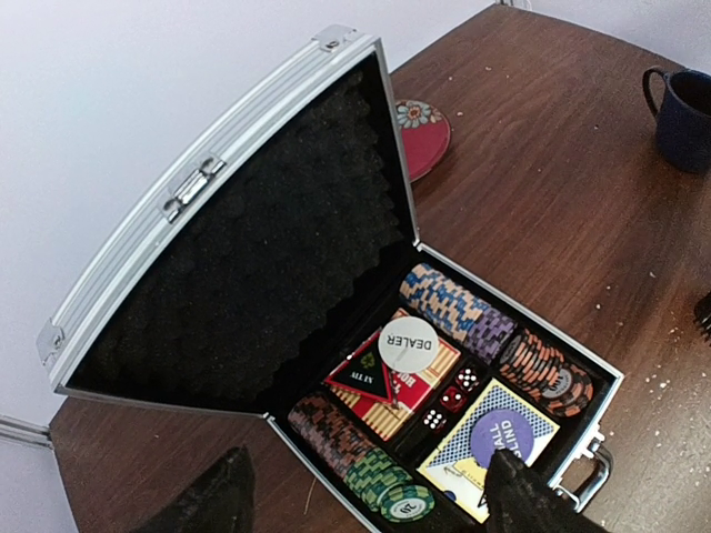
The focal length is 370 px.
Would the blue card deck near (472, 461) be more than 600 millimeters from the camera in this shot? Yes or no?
No.
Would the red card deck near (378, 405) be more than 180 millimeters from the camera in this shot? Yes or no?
Yes.
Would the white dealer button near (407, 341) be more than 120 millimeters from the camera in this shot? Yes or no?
Yes.
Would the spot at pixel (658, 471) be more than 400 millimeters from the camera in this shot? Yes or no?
No.
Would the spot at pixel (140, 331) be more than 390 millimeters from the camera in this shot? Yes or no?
No.
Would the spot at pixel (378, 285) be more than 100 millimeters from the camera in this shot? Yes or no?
Yes.
